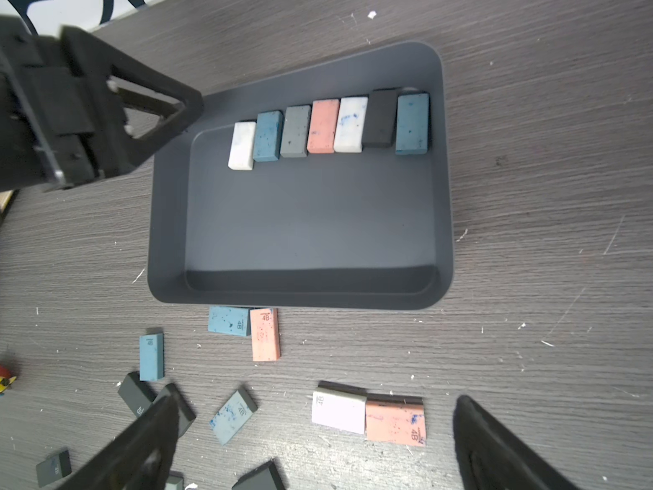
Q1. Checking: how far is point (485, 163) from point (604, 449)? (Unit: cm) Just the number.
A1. 19.5

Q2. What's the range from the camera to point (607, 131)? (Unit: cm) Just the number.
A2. 20.1

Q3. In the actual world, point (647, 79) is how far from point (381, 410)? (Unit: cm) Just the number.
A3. 29.0

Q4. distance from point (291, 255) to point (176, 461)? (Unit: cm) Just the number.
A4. 23.3

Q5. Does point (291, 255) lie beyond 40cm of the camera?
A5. no

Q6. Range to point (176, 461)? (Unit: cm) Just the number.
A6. 28.7

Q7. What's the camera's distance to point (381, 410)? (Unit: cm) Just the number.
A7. 22.0

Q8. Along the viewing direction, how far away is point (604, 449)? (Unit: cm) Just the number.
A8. 18.3

